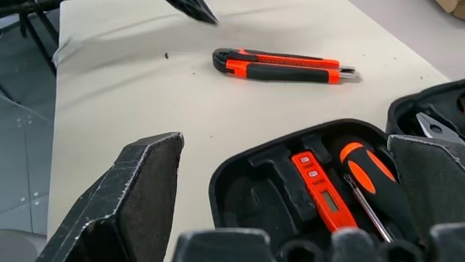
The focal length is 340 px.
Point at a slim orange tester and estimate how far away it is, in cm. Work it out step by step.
Location: (323, 191)
Opposite edges: (312, 198), (333, 185)
Size in the image = sqrt((333 - 312)**2 + (198 - 185)**2) = 25 px
Physical size ~ 1.8 cm
Distance from the camera = focal length * physical size / size in the image = 340 * 1.8 / 25 = 24.5 cm
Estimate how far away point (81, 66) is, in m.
0.409
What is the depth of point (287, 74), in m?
0.344
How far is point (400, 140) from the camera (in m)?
0.096
